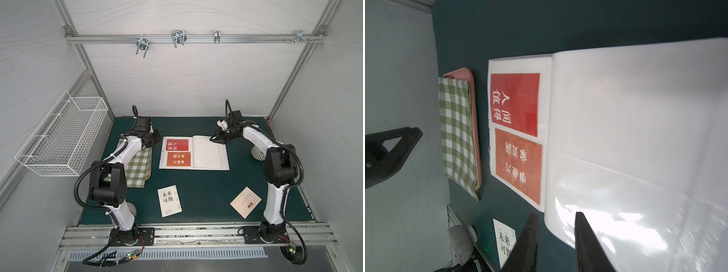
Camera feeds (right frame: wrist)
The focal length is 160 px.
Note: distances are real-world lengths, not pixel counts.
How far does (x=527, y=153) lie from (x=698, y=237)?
0.227m

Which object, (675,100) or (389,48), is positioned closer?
(675,100)

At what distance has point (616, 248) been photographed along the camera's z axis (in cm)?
18.6

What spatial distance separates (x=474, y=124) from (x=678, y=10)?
16.16 inches

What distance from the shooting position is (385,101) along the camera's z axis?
526 mm

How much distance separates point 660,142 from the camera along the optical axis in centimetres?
14.4

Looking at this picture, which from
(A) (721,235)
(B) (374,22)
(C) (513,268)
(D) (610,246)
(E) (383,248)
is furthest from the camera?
(E) (383,248)

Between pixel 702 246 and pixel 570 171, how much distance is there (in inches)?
5.32

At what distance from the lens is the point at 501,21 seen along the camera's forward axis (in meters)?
0.300

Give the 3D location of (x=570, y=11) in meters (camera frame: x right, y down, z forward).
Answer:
(0.031, -0.149, 0.200)

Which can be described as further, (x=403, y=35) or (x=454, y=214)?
(x=454, y=214)

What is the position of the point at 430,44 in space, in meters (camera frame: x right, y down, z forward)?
(-0.411, -0.305, 0.572)

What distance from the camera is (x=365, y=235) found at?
0.573 meters

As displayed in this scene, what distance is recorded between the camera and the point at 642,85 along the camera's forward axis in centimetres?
14.9

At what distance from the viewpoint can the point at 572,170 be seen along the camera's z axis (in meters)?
0.207

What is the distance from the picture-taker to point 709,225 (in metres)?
0.131

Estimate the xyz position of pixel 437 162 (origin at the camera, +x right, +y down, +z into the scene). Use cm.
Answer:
(-44.8, 10.0, 67.4)

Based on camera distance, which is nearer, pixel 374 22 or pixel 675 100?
pixel 675 100

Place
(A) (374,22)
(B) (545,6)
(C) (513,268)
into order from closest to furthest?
(C) (513,268), (B) (545,6), (A) (374,22)

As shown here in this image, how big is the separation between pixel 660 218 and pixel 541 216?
0.195 meters

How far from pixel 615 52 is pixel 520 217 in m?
0.325

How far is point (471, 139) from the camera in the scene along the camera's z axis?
422 millimetres

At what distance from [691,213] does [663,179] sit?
0.108 ft
